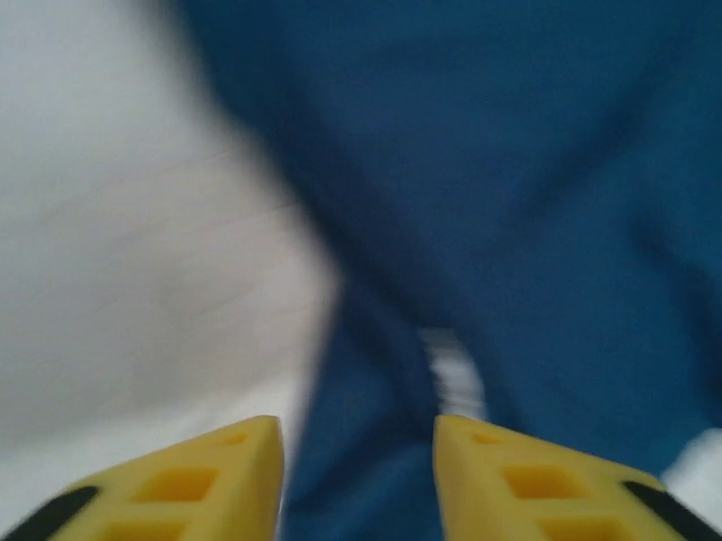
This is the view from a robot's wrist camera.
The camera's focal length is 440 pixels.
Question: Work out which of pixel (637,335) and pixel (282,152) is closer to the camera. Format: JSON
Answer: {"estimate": "pixel (282,152)"}

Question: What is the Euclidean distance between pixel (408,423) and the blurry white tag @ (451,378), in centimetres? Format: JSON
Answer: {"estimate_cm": 2.5}

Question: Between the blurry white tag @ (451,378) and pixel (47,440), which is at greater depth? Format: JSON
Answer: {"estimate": "blurry white tag @ (451,378)"}

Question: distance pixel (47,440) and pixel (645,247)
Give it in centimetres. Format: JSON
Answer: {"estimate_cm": 25.2}

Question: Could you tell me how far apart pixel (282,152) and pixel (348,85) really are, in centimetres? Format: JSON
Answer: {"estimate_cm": 3.6}

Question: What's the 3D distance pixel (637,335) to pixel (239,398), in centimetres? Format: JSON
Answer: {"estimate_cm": 18.0}

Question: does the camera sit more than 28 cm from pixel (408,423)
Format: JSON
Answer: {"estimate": false}

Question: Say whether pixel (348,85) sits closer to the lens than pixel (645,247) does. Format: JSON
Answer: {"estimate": true}

